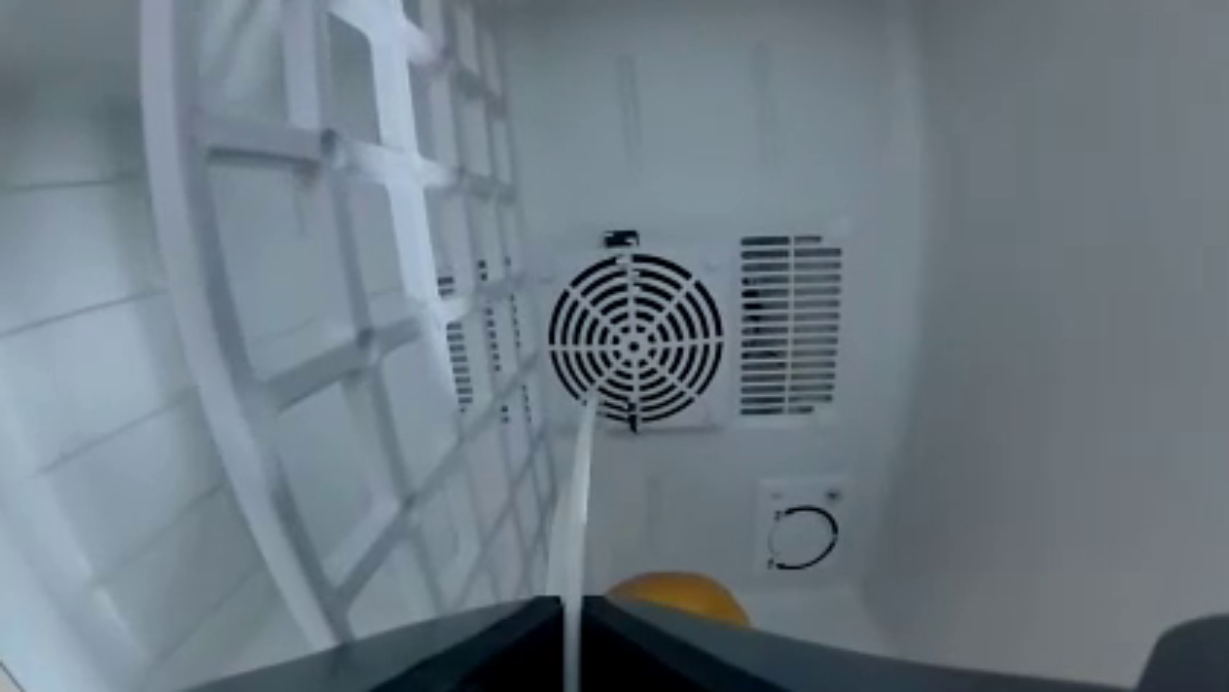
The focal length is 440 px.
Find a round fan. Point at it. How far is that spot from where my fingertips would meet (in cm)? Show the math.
Where the fingertips would meet: pixel (586, 584), depth ≈ 11.0 cm
Round fan: pixel (637, 331), depth ≈ 18.6 cm
Ahead = object depth - fingertip depth = 18.6 - 11.0 = 7.6 cm
Right of the fingertips ≈ 2.7 cm
Down from the fingertips ≈ -7.5 cm
Total distance = √(ahead² + right² + down²) = √(7.6² + 2.7² + (-7.5)²) = 11.0 cm
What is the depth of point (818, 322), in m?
0.174
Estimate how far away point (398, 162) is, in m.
0.083
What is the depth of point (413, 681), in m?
0.064
